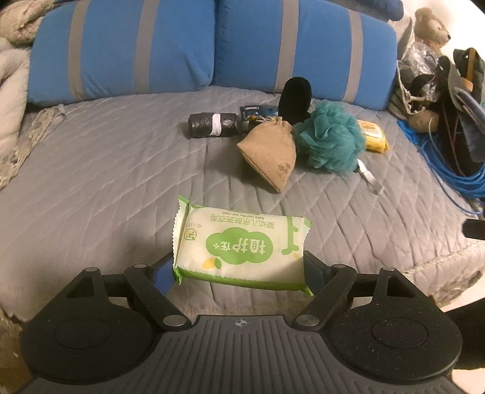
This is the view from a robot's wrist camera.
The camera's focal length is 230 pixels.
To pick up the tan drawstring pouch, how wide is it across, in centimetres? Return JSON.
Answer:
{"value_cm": 8.6}
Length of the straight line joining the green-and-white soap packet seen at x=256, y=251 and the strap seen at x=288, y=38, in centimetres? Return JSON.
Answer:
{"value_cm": 58.9}
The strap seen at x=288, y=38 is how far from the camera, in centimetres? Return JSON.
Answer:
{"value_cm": 47.6}
